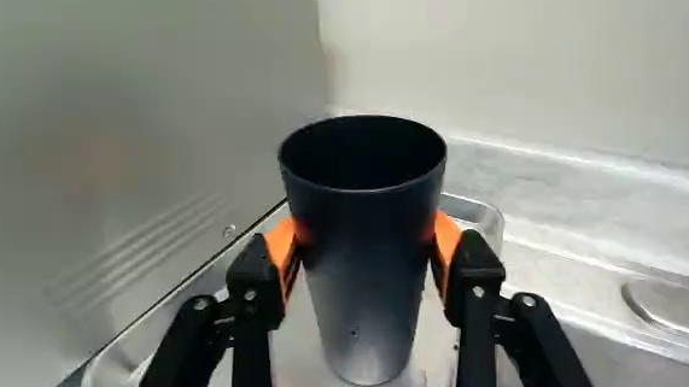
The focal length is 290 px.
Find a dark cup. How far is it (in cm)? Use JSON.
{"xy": [363, 174], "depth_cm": 19.1}
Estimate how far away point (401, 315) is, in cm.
16.0
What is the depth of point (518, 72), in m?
0.320
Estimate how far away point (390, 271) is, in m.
0.137
